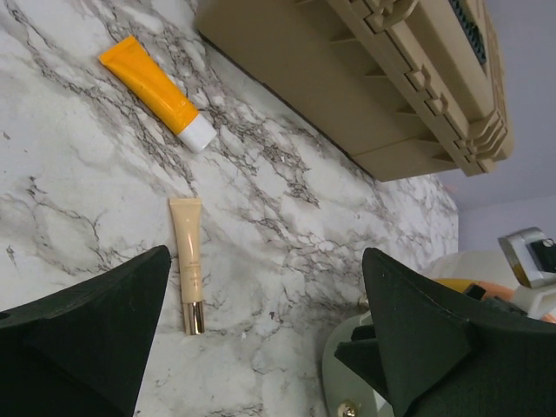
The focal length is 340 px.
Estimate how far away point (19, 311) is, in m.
0.081
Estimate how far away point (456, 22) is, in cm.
34.2
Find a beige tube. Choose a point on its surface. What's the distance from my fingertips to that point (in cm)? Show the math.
Where the fingertips would meet: pixel (265, 256), depth: about 14.9 cm
Beige tube: pixel (186, 208), depth: about 32.1 cm
Ahead = object depth - fingertip depth = 32.1 - 14.9 = 17.2 cm
Right of the fingertips: about -8.2 cm
Down from the fingertips: about -2.2 cm
Distance = sqrt(ahead^2 + right^2 + down^2) = sqrt(17.2^2 + (-8.2)^2 + (-2.2)^2) = 19.2 cm
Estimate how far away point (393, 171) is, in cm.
56.9
